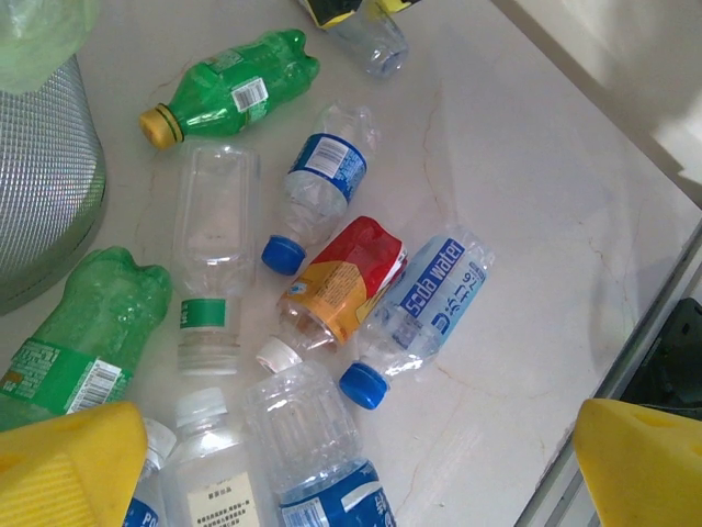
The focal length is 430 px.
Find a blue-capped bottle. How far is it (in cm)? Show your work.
Location: (418, 313)
Endpoints: (353, 400), (475, 238)
Size in the image = sqrt((475 - 353)^2 + (400 - 238)^2) = 203 px
Real size ≈ 16.0 cm
Distance from the camera = focal length * real size / size in the image = 430 * 16.0 / 203 = 33.9 cm
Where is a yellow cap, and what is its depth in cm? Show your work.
Location: (159, 126)
Endpoints: (146, 136), (175, 120)
Size in the image = sqrt((175 - 146)^2 + (136 - 120)^2) = 33 px
Real size ≈ 2.5 cm
Distance from the camera = focal length * real size / size in the image = 430 * 2.5 / 33 = 32.6 cm
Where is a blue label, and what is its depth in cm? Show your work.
Location: (327, 156)
Endpoints: (302, 149), (362, 178)
Size in the image = sqrt((362 - 302)^2 + (178 - 149)^2) = 67 px
Real size ≈ 5.4 cm
Distance from the camera = focal length * real size / size in the image = 430 * 5.4 / 67 = 34.7 cm
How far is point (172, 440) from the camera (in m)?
0.266
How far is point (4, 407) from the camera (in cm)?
22.0
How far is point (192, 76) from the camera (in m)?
0.335
